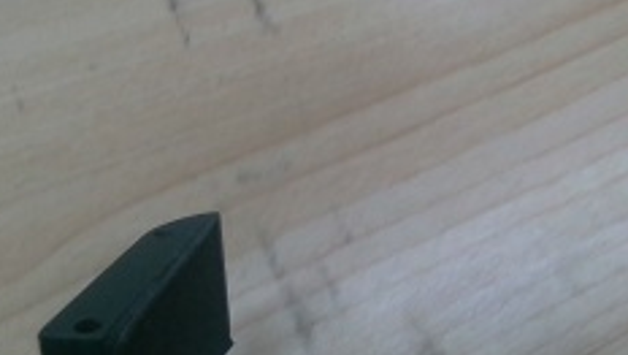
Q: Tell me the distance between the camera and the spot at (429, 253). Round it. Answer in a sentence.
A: The depth is 0.13 meters.
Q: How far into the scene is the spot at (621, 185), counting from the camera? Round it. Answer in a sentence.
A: It's 0.13 meters away.
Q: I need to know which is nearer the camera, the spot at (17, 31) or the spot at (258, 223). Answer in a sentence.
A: The spot at (258, 223) sits closer.
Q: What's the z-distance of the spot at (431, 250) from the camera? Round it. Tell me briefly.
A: Close to 0.13 meters.
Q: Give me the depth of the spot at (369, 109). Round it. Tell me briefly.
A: 0.15 meters from the camera.
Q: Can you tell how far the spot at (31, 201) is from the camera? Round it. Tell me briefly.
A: Approximately 0.14 meters.
